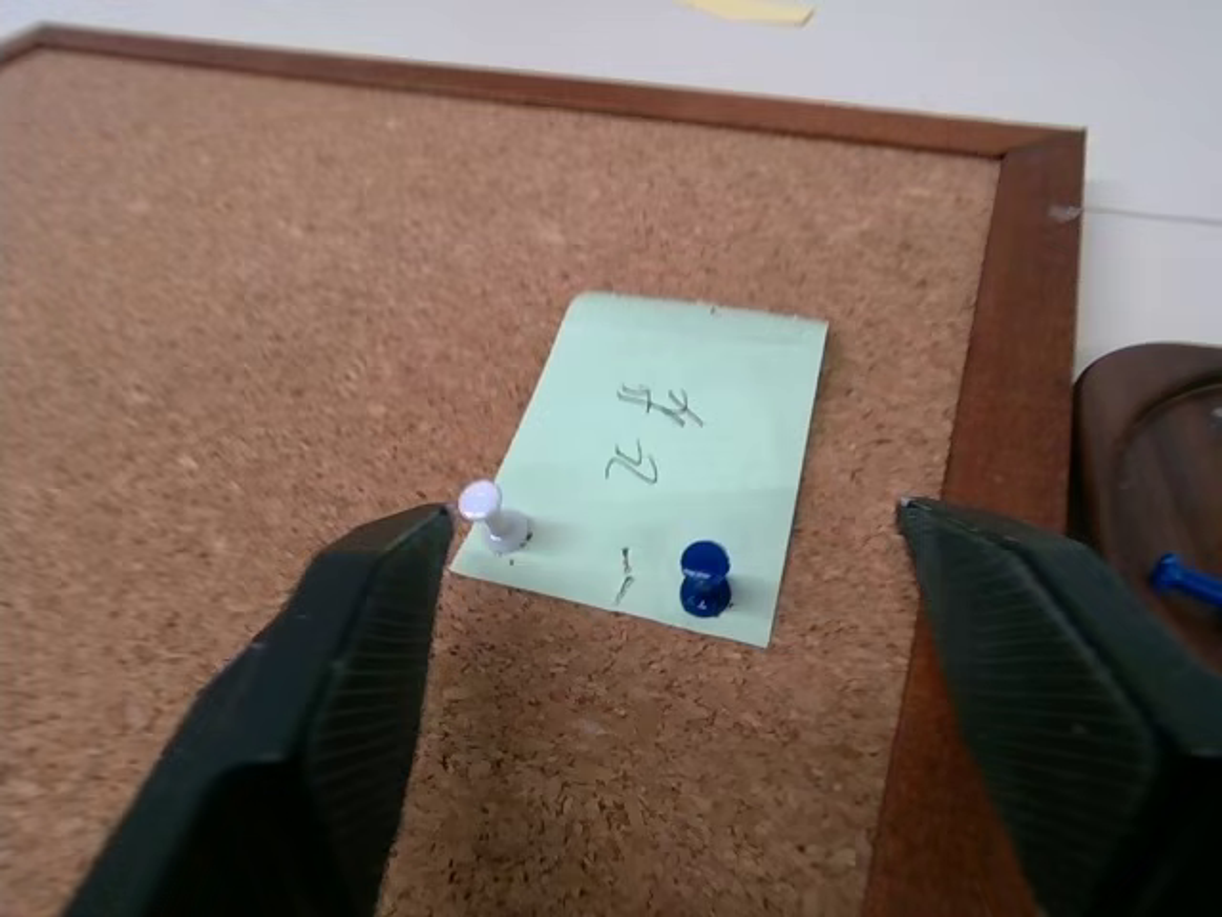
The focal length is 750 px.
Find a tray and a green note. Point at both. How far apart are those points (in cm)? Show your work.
Tray: at (1146, 449), depth ≈ 12.6 cm
Green note: at (676, 453), depth ≈ 13.1 cm
Difference in the image plane ≈ 8.0 cm
Depth difference = 13.1 - 12.6 = 0.5 cm
Distance = √(difference in the image plane² + depth difference²) = √(8.0² + 0.5²) = 8.0 cm
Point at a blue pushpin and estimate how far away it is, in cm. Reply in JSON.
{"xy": [705, 579], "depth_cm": 10.3}
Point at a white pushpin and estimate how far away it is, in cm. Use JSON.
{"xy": [485, 512], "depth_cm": 11.3}
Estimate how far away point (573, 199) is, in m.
0.189
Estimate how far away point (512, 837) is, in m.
0.092
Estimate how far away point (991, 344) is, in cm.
14.0
